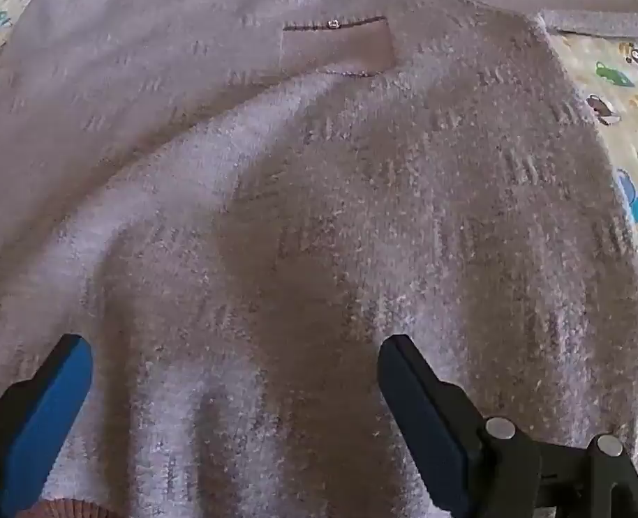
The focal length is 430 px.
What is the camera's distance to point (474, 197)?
0.169 m

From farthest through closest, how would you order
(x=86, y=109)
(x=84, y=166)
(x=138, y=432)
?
(x=86, y=109)
(x=84, y=166)
(x=138, y=432)

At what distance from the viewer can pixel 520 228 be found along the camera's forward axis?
15.4 centimetres

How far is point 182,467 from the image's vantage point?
0.444ft

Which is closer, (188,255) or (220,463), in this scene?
(220,463)

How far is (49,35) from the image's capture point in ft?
1.022

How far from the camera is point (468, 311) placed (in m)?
0.144

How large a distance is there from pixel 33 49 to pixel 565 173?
0.432 metres

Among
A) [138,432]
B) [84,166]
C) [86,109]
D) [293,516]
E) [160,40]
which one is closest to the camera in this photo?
[293,516]

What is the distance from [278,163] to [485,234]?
0.103m

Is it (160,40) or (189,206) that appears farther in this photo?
(160,40)

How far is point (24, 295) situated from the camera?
181 millimetres

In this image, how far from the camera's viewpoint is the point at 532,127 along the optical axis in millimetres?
180

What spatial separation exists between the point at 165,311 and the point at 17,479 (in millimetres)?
112

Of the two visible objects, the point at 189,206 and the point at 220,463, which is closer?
the point at 220,463

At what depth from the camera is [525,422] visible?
4.60 inches

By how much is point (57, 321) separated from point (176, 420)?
0.269 ft

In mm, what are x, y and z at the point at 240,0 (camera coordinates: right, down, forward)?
(-55, -205, 293)

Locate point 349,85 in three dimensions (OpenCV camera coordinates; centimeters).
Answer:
(1.9, -9.4, 22.3)

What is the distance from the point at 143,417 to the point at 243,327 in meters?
0.053

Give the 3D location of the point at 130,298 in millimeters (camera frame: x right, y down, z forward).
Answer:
(-80, 18, 171)

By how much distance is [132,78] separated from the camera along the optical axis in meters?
0.258

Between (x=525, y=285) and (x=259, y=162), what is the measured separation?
135mm
